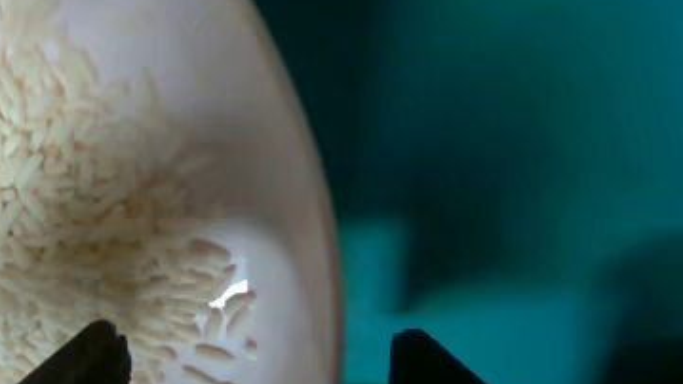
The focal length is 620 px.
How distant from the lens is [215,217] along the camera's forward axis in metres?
0.100

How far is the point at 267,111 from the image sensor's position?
92mm

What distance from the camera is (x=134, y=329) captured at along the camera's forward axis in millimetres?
109

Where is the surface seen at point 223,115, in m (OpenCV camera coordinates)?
(-0.018, -0.012, 0.093)

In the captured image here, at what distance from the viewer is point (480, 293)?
10.7 centimetres

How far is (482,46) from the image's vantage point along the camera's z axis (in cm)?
9.0

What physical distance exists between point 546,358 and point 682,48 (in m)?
0.054

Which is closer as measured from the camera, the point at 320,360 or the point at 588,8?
the point at 588,8

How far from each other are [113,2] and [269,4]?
0.023 metres

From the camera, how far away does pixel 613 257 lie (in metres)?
0.104

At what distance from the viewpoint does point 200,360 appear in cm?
11.4

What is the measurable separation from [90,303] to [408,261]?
5.5 centimetres

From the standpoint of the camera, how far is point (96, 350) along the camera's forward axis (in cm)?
8.2

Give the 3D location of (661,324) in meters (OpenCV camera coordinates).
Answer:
(0.051, 0.021, 0.109)

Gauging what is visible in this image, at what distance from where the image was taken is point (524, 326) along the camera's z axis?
109 millimetres

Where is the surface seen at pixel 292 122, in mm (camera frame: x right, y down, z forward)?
(-8, -11, 93)

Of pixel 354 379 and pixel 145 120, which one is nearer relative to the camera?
pixel 145 120

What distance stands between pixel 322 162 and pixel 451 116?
0.021 metres

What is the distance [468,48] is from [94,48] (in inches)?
2.15

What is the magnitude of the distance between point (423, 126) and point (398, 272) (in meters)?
0.025

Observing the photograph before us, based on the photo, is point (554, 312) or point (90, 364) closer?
point (90, 364)
